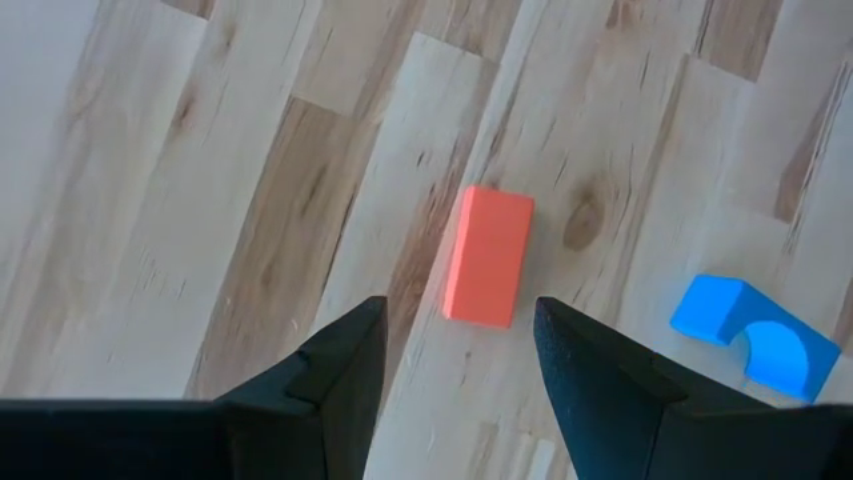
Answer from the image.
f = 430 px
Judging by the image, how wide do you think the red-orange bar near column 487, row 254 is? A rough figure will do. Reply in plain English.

Looks like 3 centimetres.

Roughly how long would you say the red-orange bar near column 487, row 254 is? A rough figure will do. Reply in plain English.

It measures roughly 6 centimetres.

